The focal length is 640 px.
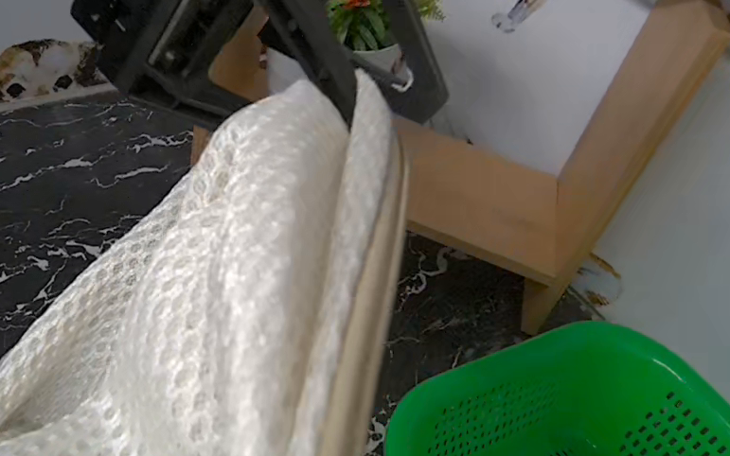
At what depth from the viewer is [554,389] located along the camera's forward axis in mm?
544

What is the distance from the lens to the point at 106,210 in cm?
61.0

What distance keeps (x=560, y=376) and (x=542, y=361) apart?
0.035 m

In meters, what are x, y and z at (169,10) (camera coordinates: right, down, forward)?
(-0.061, -0.062, 0.184)

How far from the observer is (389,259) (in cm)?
11.8

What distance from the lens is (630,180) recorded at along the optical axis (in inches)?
20.84

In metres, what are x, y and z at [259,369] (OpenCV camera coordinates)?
(-0.016, 0.019, 0.093)

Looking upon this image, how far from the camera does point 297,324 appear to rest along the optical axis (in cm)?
10.1

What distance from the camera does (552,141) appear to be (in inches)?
28.44

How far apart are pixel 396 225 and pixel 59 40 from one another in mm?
757

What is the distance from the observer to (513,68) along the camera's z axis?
0.732 m

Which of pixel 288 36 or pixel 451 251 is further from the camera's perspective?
pixel 451 251

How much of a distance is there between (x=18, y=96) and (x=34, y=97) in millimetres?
21

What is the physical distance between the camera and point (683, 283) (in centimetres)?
65.6

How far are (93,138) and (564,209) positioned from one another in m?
0.500

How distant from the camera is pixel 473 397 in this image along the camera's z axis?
474mm

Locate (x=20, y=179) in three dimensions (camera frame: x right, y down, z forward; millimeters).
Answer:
(-359, -46, 606)

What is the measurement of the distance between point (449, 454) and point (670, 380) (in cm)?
17.6

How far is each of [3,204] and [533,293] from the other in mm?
527
